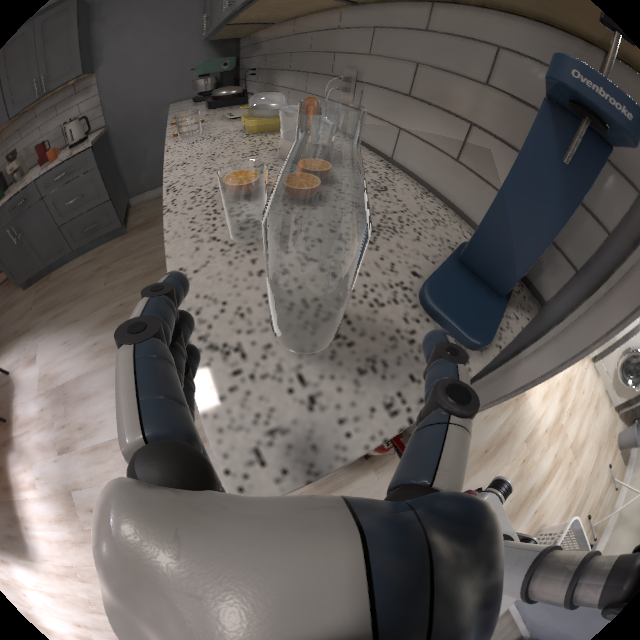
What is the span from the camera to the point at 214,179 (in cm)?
49.7

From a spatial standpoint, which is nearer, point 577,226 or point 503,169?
point 577,226

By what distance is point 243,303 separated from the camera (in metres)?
0.321

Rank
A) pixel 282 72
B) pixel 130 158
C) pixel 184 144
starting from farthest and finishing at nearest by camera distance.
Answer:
1. pixel 130 158
2. pixel 282 72
3. pixel 184 144

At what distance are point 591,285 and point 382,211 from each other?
466mm

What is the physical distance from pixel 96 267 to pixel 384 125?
218.0 cm

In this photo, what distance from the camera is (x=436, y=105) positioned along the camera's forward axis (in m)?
0.413

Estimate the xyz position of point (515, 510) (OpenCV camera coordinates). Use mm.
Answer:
(1142, 1113, 850)

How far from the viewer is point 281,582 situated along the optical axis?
0.017 meters

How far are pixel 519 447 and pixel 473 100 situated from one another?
5.624 ft

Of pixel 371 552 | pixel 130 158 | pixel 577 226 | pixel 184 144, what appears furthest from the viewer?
pixel 130 158

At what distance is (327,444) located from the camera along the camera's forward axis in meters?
0.240

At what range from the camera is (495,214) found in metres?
0.294

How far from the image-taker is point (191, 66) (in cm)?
111.8

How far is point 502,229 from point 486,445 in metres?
1.325

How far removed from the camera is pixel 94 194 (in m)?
1.200

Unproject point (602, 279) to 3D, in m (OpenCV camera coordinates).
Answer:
(0.526, -0.075, 0.251)

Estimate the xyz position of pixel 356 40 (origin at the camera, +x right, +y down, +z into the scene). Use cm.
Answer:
(11.9, -91.3, 45.0)

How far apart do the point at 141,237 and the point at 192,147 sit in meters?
1.470

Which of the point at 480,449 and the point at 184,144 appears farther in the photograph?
the point at 480,449

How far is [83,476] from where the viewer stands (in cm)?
72.3

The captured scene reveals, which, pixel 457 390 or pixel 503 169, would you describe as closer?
pixel 457 390

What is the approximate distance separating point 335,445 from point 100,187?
7.271 ft
